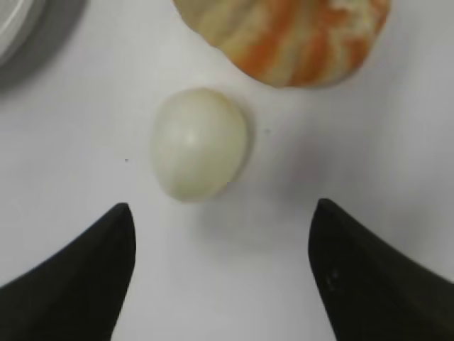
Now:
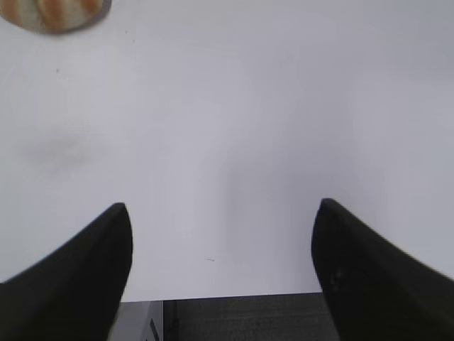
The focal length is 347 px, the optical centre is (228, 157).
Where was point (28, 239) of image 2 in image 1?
[170, 314]
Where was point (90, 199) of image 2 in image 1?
[261, 285]
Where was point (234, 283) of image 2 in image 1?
out of view
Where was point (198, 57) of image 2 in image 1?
out of view
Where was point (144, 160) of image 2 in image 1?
hidden
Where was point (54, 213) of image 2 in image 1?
[210, 292]
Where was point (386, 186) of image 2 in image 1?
out of view
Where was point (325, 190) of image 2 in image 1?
out of view
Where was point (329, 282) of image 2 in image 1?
on the gripper
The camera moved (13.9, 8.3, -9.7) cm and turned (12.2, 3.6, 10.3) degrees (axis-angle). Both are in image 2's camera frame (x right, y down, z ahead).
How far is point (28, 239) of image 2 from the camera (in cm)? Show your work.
Match in image 1: (170, 314)
Lens distortion: small
Without the rotation = (170, 314) rotated by (-12.2, -3.6, -10.3) degrees = (179, 428)
Disparity in y = 428 - 239 = 189 px
Pixels from centre = 428 - 157 = 271 px
Depth = (focal length * move down - pixels from centre * move ahead) / disparity = (347 * 8.3 - 271 * (-9.7)) / 189 = (2880.1 - (-2628.7)) / 189 = 5508.8 / 189 = 29.1 cm
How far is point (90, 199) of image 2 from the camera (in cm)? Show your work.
Match in image 1: (261, 285)
Lens distortion: small
Without the rotation = (261, 285) rotated by (-12.2, -3.6, -10.3) degrees = (273, 369)
Disparity in x = 273 - 90 = 183 px
Pixels from centre = 273 - 228 = 45 px
Depth = (focal length * move right - pixels from centre * move ahead) / disparity = (347 * 13.9 - 45 * (-9.7)) / 183 = (4823.3 - (-436.5)) / 183 = 5259.8 / 183 = 28.7 cm
